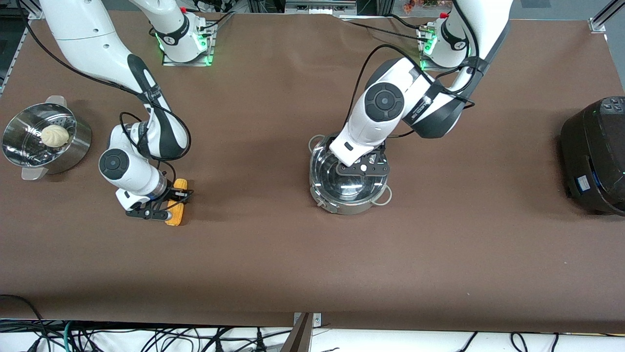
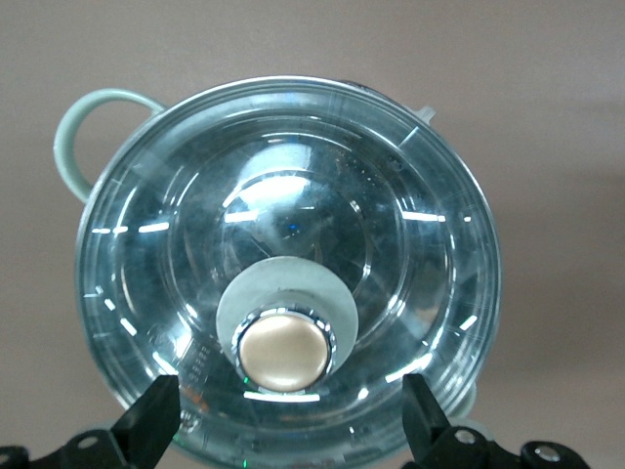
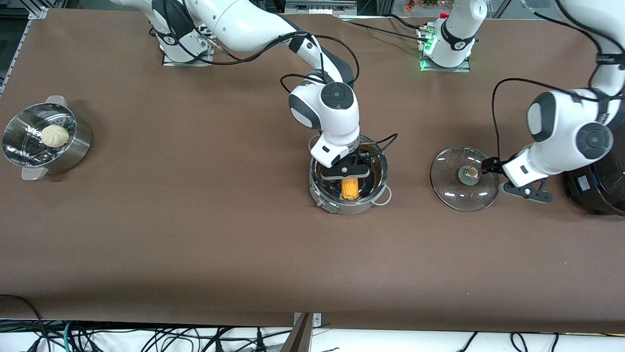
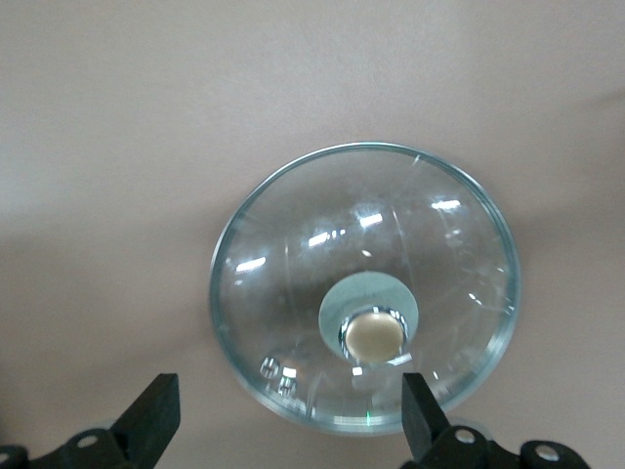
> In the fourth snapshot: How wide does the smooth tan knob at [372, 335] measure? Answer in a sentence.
Width-wise, the smooth tan knob at [372, 335] comes in at 3.7 centimeters.
